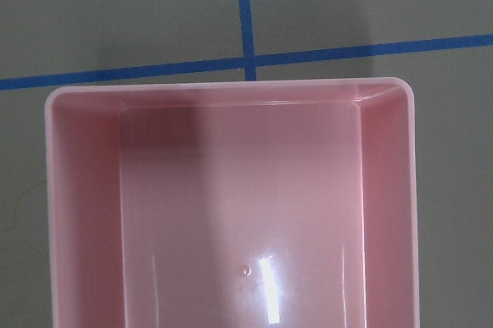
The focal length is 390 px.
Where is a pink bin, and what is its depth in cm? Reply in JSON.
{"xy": [237, 204], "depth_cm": 35.7}
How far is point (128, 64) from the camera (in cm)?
36.0
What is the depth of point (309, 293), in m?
0.356
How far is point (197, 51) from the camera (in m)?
0.359
